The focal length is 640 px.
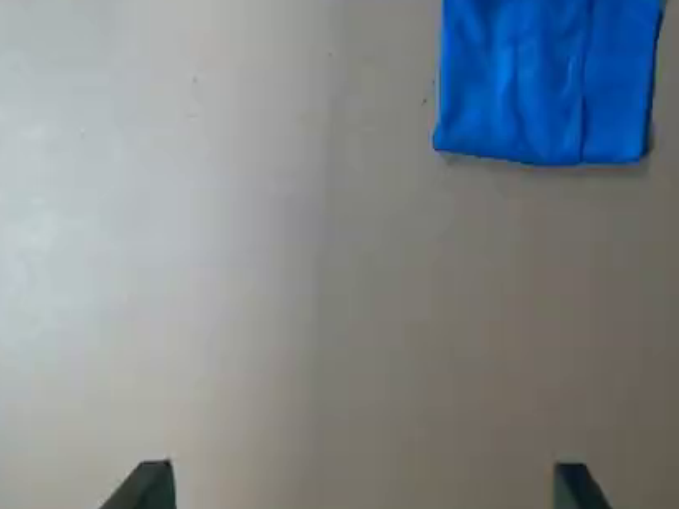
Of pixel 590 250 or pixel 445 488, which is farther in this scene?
pixel 445 488

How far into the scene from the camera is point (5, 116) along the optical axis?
56.7 cm

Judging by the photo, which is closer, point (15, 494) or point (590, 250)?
point (590, 250)

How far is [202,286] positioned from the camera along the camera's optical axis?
1.921ft

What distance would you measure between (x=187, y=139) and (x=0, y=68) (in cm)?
16.4

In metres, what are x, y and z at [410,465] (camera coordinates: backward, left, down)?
(-0.606, -0.068, 0.200)

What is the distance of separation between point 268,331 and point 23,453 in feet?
0.92

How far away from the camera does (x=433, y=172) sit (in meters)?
0.53

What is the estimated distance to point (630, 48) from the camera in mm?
481

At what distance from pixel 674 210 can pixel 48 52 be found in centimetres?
53.9

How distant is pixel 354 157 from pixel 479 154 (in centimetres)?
10.5

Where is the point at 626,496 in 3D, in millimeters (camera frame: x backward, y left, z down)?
(-587, -274, 231)

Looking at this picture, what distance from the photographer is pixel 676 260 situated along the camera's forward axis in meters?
0.52

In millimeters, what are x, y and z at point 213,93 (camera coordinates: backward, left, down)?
(-539, 103, -134)

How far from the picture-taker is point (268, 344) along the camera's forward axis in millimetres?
592

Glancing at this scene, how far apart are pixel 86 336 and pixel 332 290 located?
23.4cm

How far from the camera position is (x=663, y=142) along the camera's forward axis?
50.1 centimetres

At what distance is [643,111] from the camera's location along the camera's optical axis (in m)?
0.49

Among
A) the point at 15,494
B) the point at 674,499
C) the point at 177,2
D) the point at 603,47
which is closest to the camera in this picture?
the point at 603,47

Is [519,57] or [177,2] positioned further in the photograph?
[177,2]

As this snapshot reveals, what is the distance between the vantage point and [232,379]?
1.985ft

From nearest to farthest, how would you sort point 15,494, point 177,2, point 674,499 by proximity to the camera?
point 177,2 → point 674,499 → point 15,494

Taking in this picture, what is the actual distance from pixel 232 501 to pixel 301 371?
0.519 ft
